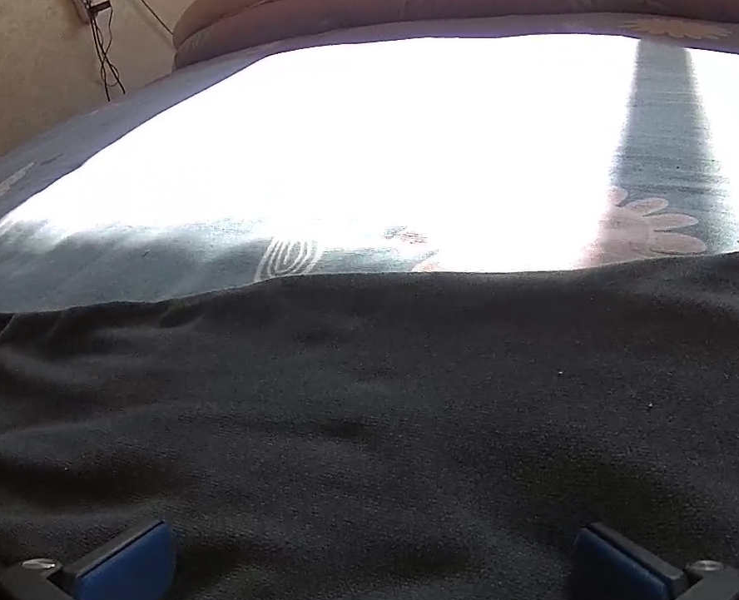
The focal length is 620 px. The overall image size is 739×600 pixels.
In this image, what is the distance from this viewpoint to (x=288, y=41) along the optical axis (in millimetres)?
1136

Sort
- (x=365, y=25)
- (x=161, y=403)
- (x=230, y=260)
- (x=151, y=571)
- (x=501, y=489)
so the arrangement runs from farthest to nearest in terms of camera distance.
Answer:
(x=365, y=25) > (x=230, y=260) > (x=161, y=403) > (x=501, y=489) > (x=151, y=571)

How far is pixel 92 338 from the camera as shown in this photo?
0.917 ft

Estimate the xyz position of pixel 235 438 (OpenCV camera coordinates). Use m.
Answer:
(-0.043, 0.044, 0.194)

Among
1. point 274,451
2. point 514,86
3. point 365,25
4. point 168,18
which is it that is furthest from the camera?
point 168,18

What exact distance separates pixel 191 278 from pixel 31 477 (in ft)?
0.47

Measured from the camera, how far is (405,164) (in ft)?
1.30

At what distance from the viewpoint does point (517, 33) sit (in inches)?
29.16

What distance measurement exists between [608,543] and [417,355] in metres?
0.10

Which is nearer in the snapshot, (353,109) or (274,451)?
(274,451)

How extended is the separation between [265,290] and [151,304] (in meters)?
0.07

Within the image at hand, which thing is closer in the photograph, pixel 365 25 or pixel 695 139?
pixel 695 139

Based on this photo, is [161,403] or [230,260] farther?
[230,260]

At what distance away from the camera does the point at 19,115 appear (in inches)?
59.57

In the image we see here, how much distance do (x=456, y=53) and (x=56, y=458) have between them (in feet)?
2.01

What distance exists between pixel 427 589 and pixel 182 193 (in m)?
0.39

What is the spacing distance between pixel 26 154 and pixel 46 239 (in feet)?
1.97

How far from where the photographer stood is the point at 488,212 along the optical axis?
0.32 meters

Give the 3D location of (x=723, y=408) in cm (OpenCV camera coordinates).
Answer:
(10.3, 2.8, 15.8)

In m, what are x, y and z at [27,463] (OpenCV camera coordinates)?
(-0.136, 0.061, 0.214)

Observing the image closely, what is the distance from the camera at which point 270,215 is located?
0.37 metres

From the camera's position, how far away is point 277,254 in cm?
32.5

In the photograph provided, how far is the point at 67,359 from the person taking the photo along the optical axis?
276 millimetres
